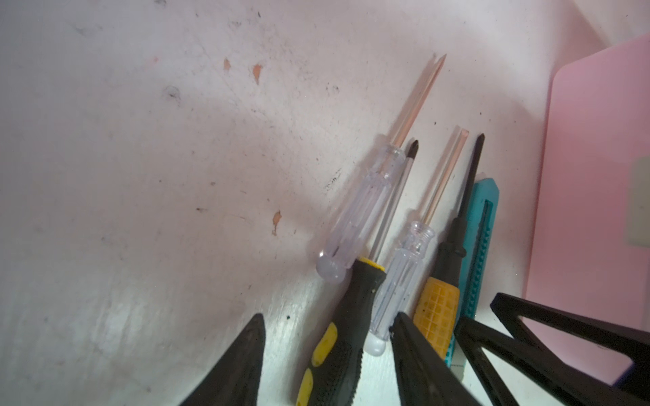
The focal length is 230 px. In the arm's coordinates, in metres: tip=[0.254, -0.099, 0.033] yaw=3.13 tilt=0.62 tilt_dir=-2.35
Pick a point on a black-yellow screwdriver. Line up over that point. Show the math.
Black-yellow screwdriver: at (330, 378)
Spot straight below the gripper: (302, 302)
Offset right in the image ~ 0.006 m
Offset up in the image ~ -0.026 m
Image right, in the arm's axes = (cos(yaw), sin(yaw)) = (cos(3.13), sin(3.13)) = (-1.000, 0.012)
Image up, in the arm's axes = (-sin(yaw), cos(yaw)) = (-0.012, -1.000)
Move = offset right * image right + offset up * image up = 0.006 * (-1.000, 0.012) + (-0.026) * (-0.012, -1.000) = (-0.006, 0.026) m
Target = tip + move = (0.254, -0.099) + (-0.006, 0.026) = (0.248, -0.073) m
Length of the move = sqrt((-0.006)**2 + 0.026**2) = 0.027 m
Lined up before moving (within 0.02 m)? 0.027 >= 0.02, so no
